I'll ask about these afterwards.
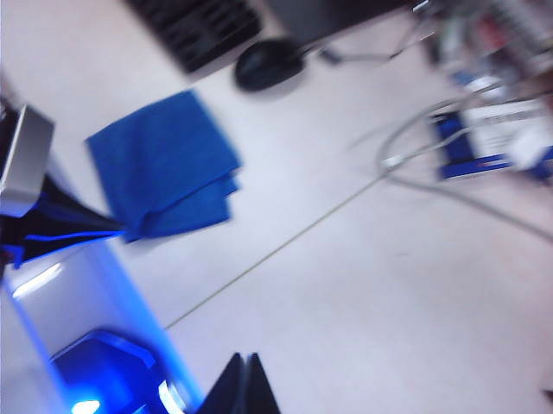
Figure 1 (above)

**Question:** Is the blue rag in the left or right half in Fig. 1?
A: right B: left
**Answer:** B

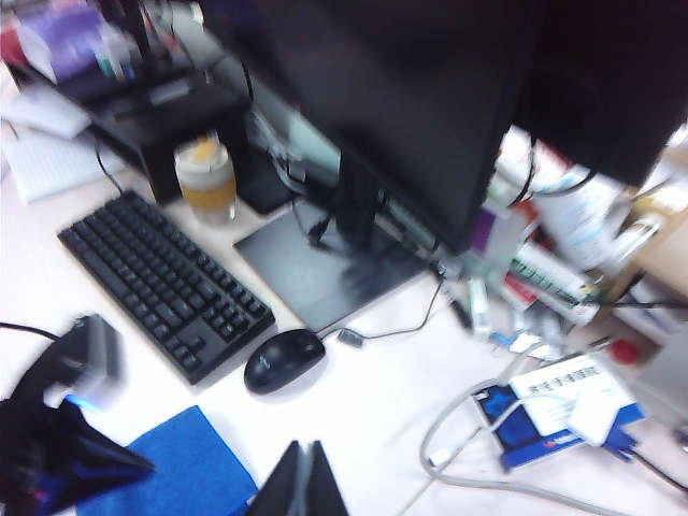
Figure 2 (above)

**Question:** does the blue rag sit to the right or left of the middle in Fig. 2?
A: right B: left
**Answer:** B

